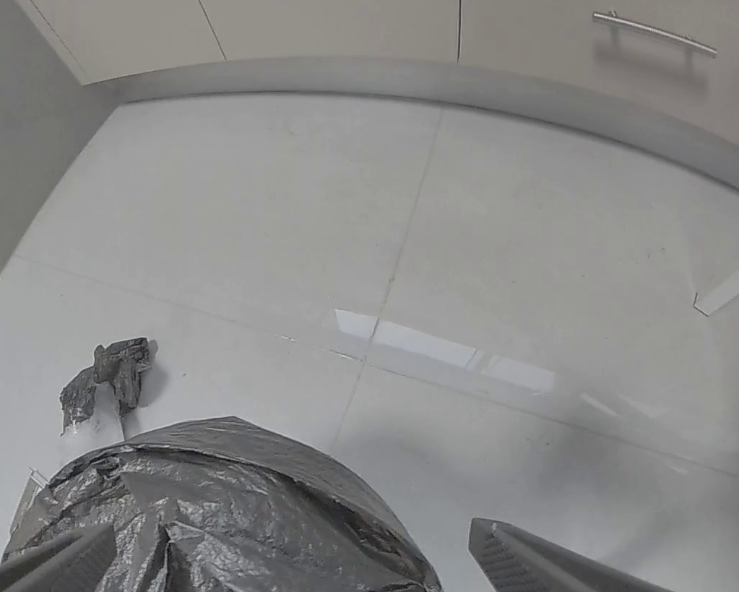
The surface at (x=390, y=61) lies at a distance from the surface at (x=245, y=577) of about 66.5 centimeters.
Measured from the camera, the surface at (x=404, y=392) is 40.5 centimeters away.
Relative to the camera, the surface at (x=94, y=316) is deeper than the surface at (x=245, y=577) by 37.3 centimeters.
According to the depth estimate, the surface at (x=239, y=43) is 52.6 centimeters from the camera.
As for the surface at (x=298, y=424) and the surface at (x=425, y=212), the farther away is the surface at (x=425, y=212).
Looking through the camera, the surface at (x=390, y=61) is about 56.4 centimeters away.
